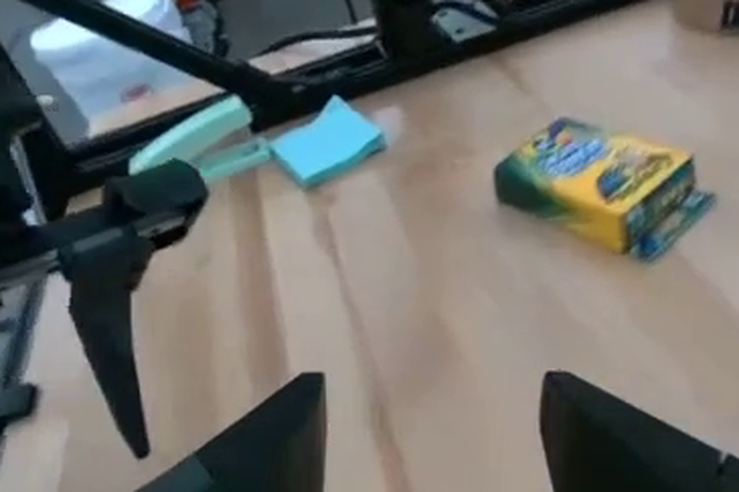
**Question:** Which of the mint-green stapler and the yellow crayon box is at the front, depth-wise? Tell me briefly.
**Answer:** The yellow crayon box, I think.

**Question:** The yellow crayon box length (mm)? Tell me briefly.
**Answer:** About 119 millimetres.

